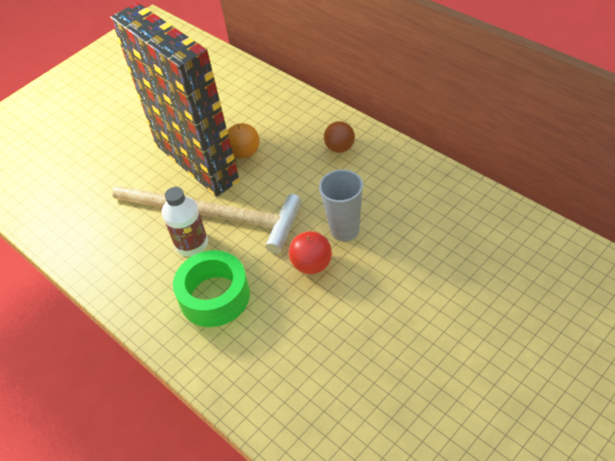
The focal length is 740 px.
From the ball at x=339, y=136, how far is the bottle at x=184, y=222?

Around 325 mm

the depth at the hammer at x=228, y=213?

Around 1253 mm

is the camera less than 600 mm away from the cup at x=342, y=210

No

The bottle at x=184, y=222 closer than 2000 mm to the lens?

Yes

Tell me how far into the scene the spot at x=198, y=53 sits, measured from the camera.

Around 1103 mm

